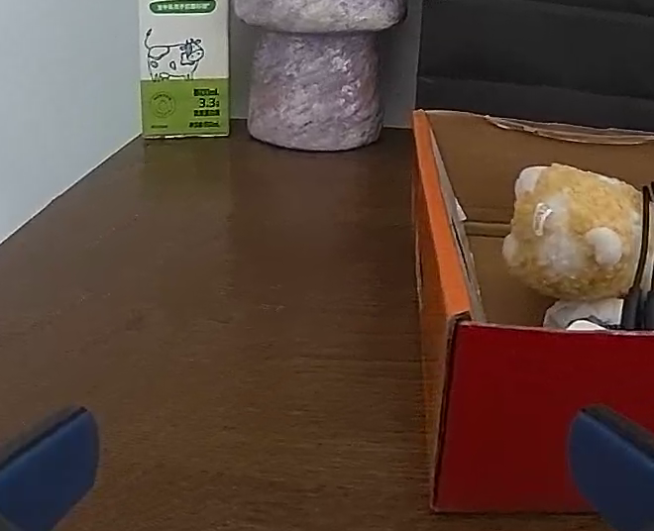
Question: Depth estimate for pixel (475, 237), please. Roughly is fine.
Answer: 16 in

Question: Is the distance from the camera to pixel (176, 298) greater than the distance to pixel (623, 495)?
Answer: yes

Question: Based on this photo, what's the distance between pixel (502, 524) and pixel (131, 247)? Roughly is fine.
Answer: 10 in

